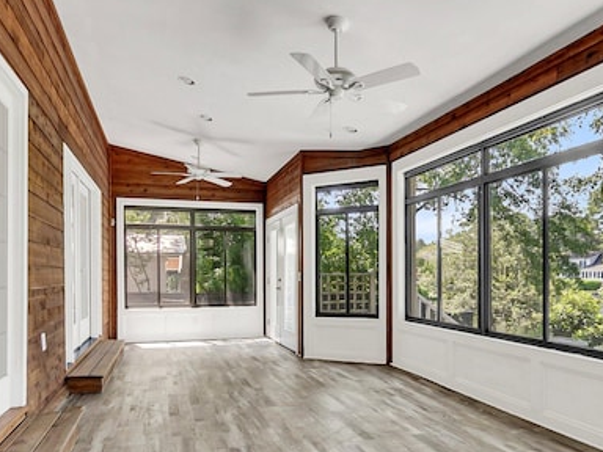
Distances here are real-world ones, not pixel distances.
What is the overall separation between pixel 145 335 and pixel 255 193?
333cm

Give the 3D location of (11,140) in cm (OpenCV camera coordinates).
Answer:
(-178, -52, 308)

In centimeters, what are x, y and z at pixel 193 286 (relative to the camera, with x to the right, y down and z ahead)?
(-201, 114, 910)

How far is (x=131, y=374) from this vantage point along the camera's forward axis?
19.6ft

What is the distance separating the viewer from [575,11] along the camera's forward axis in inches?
137

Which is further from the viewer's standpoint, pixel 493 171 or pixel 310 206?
pixel 310 206

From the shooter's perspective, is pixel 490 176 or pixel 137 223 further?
pixel 137 223

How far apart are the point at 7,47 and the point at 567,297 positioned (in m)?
4.24

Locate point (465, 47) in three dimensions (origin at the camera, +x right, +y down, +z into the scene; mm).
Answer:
(1323, -1423, 4070)

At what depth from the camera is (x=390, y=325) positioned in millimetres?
6475

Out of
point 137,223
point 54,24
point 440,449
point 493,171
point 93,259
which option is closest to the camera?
point 440,449

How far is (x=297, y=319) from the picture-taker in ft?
24.1

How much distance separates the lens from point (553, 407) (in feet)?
12.4

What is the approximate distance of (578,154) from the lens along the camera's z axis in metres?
3.88

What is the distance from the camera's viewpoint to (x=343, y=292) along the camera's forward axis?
6.91 m

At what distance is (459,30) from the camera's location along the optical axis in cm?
379

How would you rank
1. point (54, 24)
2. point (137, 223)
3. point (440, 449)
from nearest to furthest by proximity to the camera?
point (440, 449) → point (54, 24) → point (137, 223)

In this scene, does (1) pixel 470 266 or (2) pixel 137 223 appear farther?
(2) pixel 137 223

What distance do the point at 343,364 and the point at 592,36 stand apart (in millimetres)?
4632

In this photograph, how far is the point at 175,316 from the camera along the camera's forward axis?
8.89 meters

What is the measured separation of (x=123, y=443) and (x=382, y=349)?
3853mm

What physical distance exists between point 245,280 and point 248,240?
0.76 metres

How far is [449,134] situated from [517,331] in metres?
2.25
